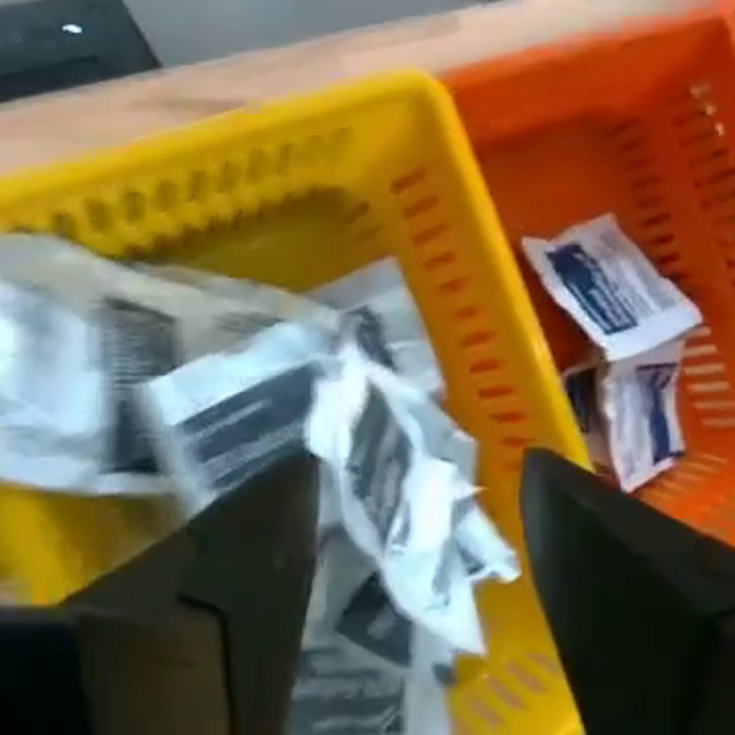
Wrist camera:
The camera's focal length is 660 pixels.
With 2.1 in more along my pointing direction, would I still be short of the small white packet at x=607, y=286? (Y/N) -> Y
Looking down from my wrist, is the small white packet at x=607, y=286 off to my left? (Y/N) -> N
